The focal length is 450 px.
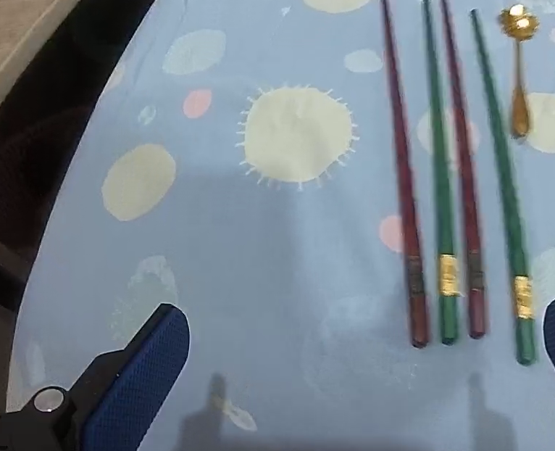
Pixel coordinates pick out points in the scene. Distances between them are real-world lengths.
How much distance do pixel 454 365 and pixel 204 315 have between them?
11.2 centimetres

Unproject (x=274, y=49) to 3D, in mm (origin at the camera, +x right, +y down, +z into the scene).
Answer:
(-4, -113, 274)

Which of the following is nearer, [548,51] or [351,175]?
[351,175]

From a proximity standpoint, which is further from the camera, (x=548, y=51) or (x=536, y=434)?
(x=548, y=51)

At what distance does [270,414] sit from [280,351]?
2.8cm

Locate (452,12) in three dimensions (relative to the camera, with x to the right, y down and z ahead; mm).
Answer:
(119, -149, 270)

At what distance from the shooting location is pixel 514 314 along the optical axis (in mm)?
174

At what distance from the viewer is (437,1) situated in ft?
0.911

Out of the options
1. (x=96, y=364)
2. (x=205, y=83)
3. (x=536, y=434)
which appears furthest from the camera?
(x=205, y=83)

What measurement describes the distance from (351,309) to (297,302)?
24 millimetres

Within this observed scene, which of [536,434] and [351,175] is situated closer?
[536,434]

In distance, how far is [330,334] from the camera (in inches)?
7.36

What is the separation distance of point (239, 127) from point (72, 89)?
1.697 feet

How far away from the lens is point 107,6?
59.3cm

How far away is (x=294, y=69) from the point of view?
0.262 metres

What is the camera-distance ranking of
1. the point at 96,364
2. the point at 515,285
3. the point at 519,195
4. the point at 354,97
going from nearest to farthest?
the point at 96,364
the point at 515,285
the point at 519,195
the point at 354,97

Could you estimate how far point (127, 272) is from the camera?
0.719 feet

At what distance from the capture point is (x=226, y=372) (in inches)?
7.37

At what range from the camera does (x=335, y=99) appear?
0.809 feet

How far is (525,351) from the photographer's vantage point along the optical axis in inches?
6.44

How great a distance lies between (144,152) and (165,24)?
0.407 feet

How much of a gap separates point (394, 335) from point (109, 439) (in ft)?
0.440

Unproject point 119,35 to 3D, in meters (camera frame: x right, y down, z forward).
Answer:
(-0.259, -0.284, 0.626)
